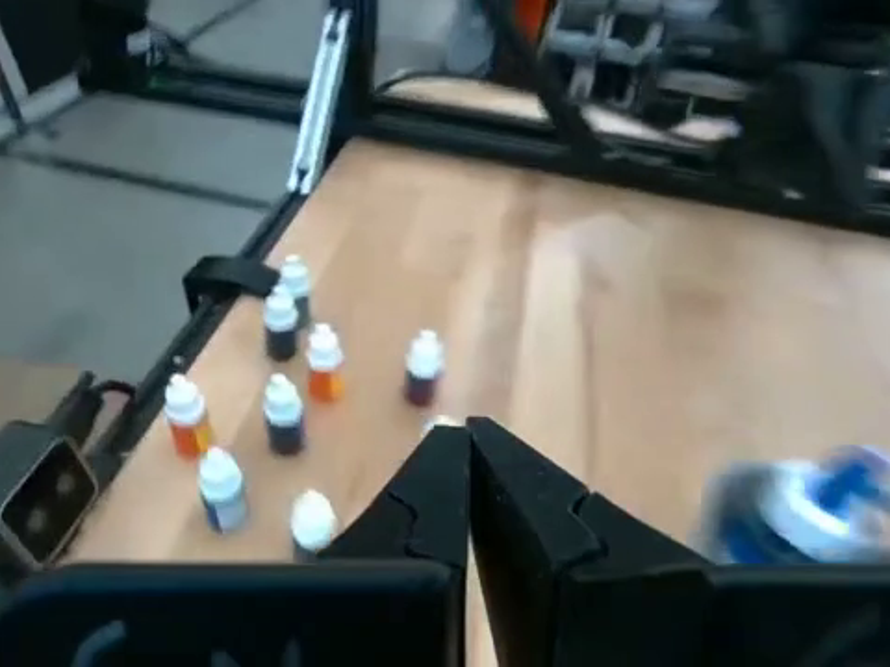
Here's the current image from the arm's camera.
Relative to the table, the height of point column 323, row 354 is three centimetres.
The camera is twenty-six centimetres above the table.
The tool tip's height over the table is seventeen centimetres.
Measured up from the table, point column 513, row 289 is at zero centimetres.
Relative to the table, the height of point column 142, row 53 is four centimetres.
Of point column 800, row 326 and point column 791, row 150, point column 800, row 326 is lower.
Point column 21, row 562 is two centimetres above the table.
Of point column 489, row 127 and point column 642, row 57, point column 489, row 127 is lower.
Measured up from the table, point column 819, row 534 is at nine centimetres.
